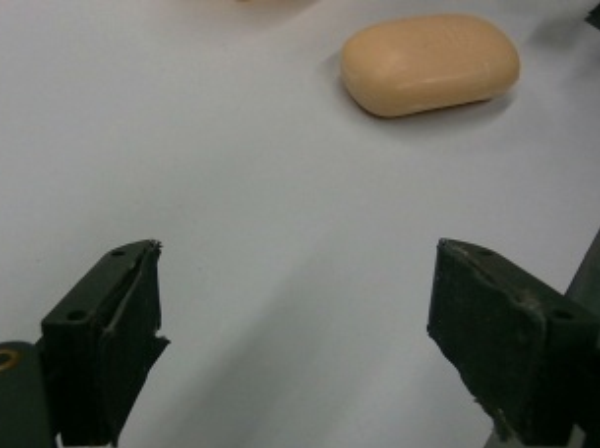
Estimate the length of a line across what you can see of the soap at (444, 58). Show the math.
True size ≈ 9.5 cm
Endpoints: (340, 78), (514, 46)
Size in the image = √((514 − 340)² + (78 − 46)²) = 177 px
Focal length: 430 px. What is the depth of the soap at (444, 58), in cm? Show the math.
Depth = focal length × true size ÷ size in the image = 430 × 9.5 ÷ 177 = 23.1 cm
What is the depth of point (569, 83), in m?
0.26
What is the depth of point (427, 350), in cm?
15.6
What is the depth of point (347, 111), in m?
0.22
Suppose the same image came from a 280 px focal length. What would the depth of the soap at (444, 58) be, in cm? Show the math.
Depth = focal length × true size ÷ size in the image = 280 × 9.5 ÷ 177 = 15.0 cm
